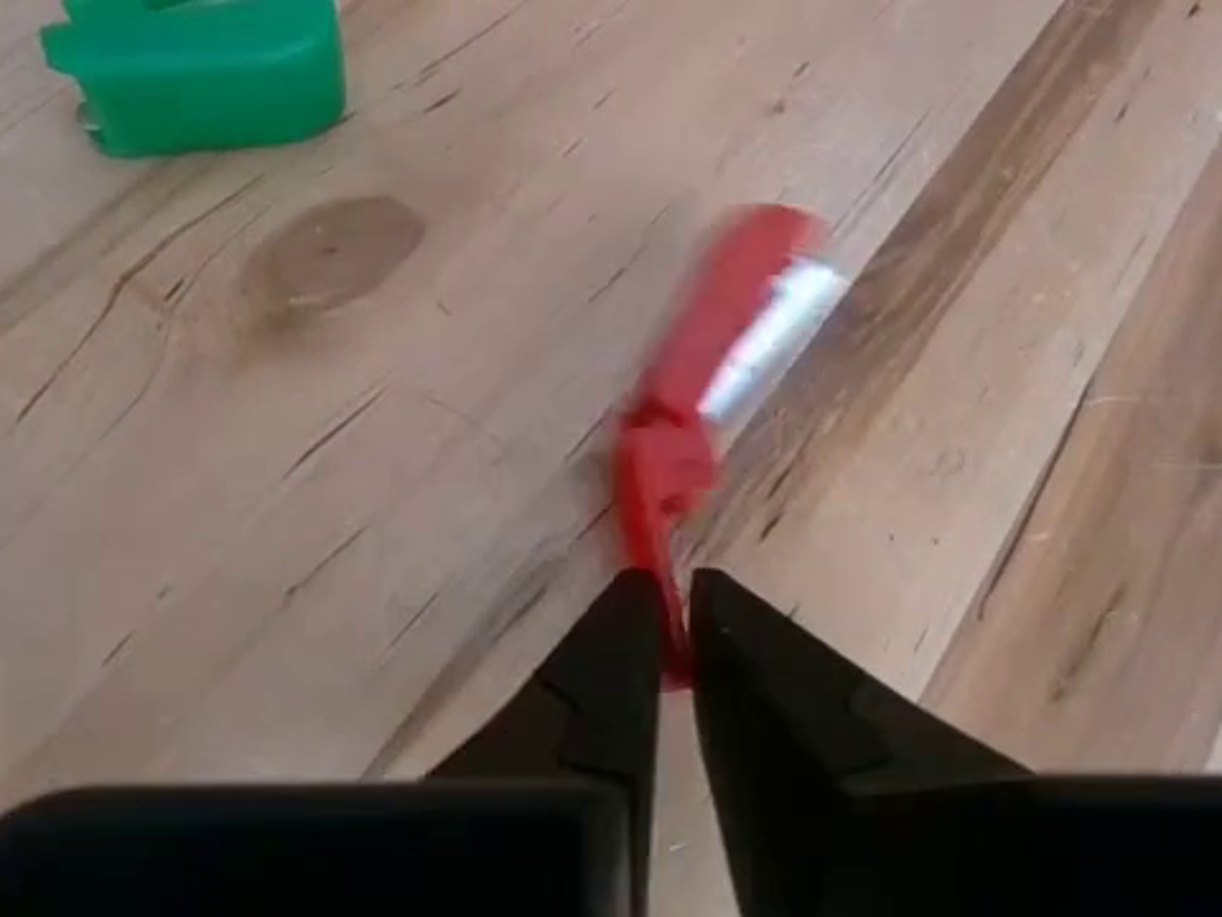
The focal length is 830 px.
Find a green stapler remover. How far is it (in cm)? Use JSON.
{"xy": [192, 75], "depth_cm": 11.5}
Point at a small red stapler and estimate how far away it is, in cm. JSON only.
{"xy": [703, 406], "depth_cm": 13.0}
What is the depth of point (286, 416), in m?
0.117
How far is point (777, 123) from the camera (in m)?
0.154
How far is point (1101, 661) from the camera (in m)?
0.130
